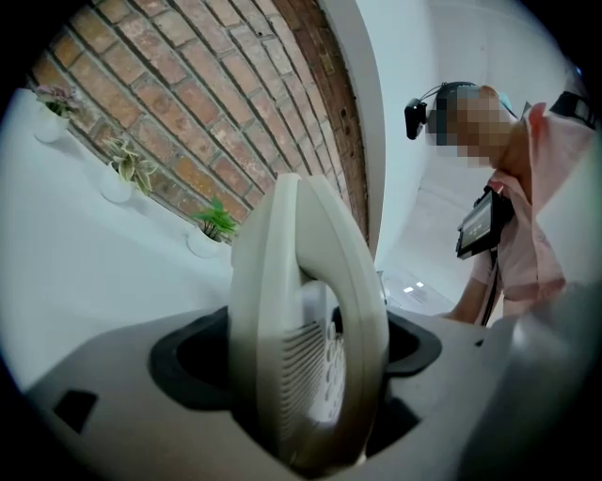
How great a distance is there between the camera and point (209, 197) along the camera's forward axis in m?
0.297

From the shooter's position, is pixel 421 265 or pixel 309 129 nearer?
pixel 309 129

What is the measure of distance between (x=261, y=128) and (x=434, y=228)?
3460mm

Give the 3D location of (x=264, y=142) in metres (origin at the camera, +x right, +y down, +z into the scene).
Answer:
(-0.094, -0.246, 0.316)

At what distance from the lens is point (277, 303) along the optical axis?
61mm

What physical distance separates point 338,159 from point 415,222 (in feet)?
10.379

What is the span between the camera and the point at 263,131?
0.297m

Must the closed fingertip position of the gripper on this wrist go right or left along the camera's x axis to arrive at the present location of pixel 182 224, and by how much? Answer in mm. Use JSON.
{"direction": "left", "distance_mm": 261}

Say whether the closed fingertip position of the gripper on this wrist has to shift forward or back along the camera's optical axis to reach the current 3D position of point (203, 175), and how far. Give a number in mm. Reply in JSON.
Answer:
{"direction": "forward", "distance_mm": 153}

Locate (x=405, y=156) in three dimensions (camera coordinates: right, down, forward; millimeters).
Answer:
(640, -504, 683)

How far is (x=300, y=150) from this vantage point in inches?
15.67

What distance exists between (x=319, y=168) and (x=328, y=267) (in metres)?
0.503

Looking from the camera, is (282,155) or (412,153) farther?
(412,153)

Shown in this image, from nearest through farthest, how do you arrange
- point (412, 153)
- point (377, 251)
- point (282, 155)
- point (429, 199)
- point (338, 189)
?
point (282, 155) → point (338, 189) → point (412, 153) → point (377, 251) → point (429, 199)

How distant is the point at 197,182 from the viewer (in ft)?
0.855

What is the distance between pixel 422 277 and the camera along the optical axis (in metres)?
2.510

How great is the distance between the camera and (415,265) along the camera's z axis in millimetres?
2670

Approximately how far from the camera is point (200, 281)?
179 mm

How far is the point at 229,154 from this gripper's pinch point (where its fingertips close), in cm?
34.5

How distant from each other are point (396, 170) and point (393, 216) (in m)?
0.636

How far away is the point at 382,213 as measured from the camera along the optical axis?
33.38 inches

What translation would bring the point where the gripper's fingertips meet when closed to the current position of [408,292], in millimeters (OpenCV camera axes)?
(3486, 1728, 3710)

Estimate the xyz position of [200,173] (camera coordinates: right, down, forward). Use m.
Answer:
(-0.221, -0.143, 0.257)

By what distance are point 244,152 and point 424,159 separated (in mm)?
1948

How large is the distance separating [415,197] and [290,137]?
2.456 metres

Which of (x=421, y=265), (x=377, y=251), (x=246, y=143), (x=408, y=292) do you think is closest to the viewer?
(x=246, y=143)

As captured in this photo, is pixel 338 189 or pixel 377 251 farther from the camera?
pixel 377 251
